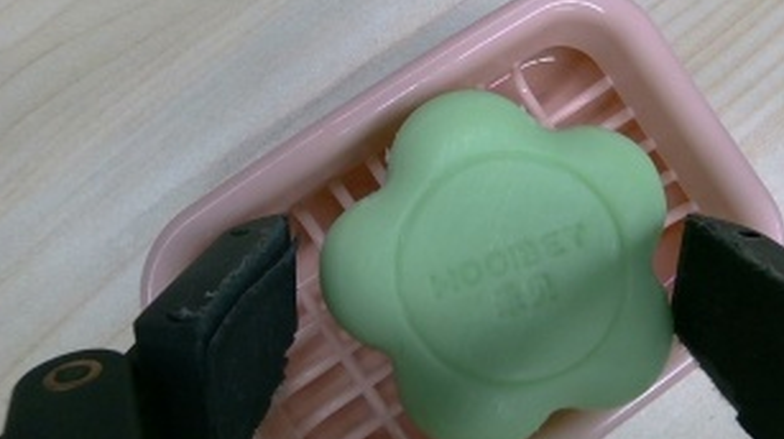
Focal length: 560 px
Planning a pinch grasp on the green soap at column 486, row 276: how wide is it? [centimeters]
5.7 centimeters.

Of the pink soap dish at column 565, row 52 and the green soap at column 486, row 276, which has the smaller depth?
The green soap.

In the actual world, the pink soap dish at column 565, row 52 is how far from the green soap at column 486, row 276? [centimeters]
7.1 centimeters.

